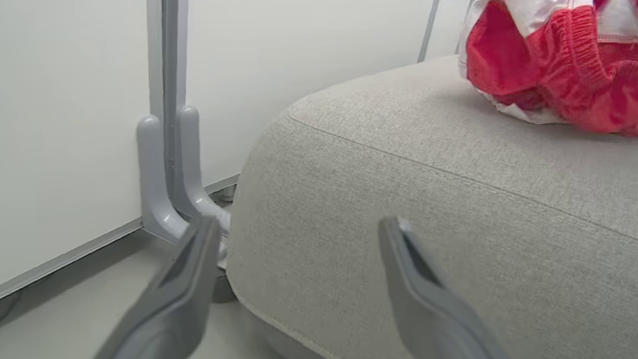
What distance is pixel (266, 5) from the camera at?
~0.740 m

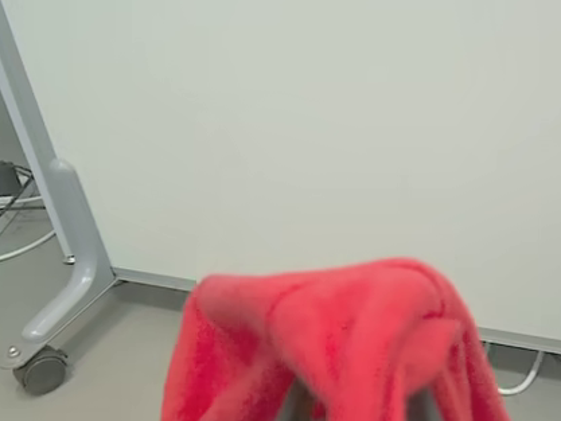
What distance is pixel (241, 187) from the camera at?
~0.778 m

